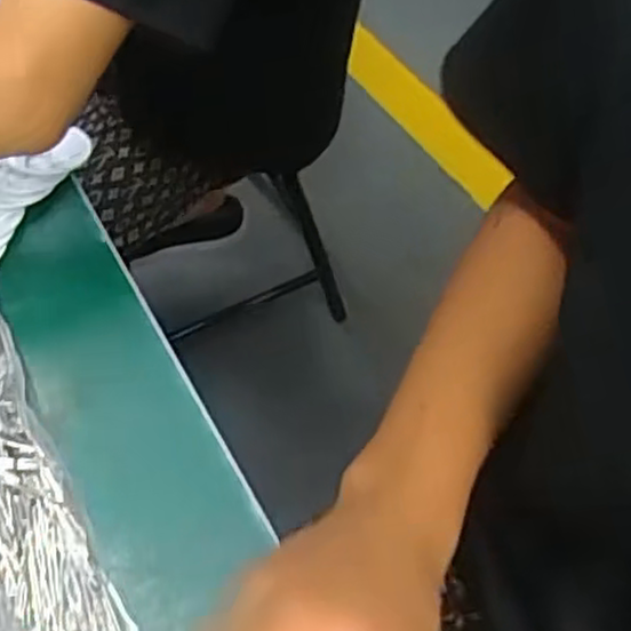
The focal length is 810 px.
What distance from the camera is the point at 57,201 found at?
0.488m

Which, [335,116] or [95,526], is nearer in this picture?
[95,526]

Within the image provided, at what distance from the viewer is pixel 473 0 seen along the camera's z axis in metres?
1.803

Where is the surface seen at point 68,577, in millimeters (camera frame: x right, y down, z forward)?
(-113, 118, 375)

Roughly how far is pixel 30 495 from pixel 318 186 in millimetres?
979

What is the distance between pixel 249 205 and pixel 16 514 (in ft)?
2.811

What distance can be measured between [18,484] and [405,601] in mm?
184

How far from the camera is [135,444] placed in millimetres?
413

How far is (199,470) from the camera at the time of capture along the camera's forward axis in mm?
409

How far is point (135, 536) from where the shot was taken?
39.0cm

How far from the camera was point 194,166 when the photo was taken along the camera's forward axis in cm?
80.4

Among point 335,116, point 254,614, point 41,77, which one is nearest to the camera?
point 254,614

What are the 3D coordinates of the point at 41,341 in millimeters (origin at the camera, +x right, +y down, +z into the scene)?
(-152, 15, 441)

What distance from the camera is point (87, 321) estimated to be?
17.89 inches

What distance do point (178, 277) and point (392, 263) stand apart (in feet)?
1.324

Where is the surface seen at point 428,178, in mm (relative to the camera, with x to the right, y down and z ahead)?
(191, -239, 1424)

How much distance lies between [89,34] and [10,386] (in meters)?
0.185

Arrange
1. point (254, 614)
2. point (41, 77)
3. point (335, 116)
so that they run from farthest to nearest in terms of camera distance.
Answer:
point (335, 116), point (41, 77), point (254, 614)

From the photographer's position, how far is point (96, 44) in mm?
388

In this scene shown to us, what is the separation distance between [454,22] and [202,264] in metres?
0.950

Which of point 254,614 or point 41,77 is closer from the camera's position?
point 254,614

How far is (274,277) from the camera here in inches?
49.64
